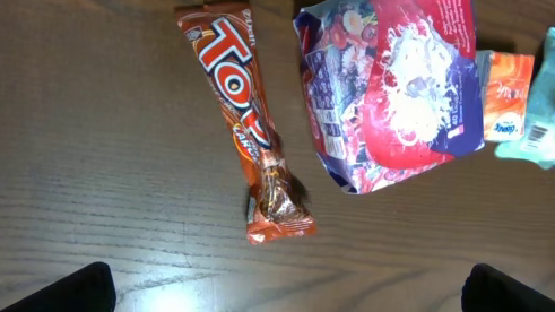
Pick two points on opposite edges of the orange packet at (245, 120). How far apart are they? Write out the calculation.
True span ≈ 17.0 cm
Opposite edges: (210, 5), (280, 236)
Span in the image = √((280 − 210)² + (236 − 5)²) = 241 px
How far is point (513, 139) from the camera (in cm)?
32.2
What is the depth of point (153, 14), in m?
0.242
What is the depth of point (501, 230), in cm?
37.4
